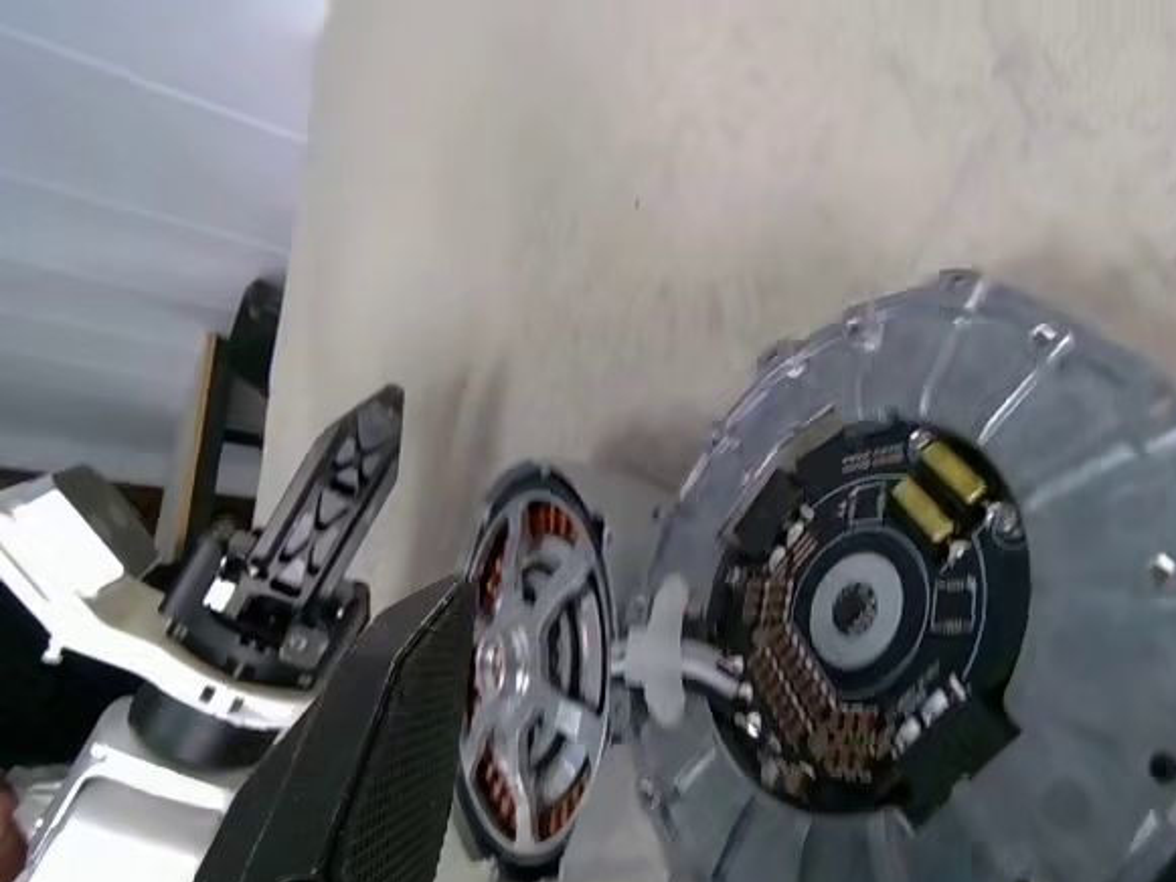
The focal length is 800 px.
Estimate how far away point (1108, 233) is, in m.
0.110
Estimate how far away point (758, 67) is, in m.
0.184
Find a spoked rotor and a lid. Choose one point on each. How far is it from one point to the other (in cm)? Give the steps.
Spoked rotor: at (531, 688), depth ~ 15.1 cm
Lid: at (1124, 658), depth ~ 7.3 cm
Difference in the image plane ~ 6.9 cm
Depth difference = 15.1 - 7.3 = 7.8 cm
Total distance = sqrt(difference in the image plane**2 + depth difference**2) = sqrt(6.9**2 + 7.8**2) = 10.4 cm
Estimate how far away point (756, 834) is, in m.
0.107
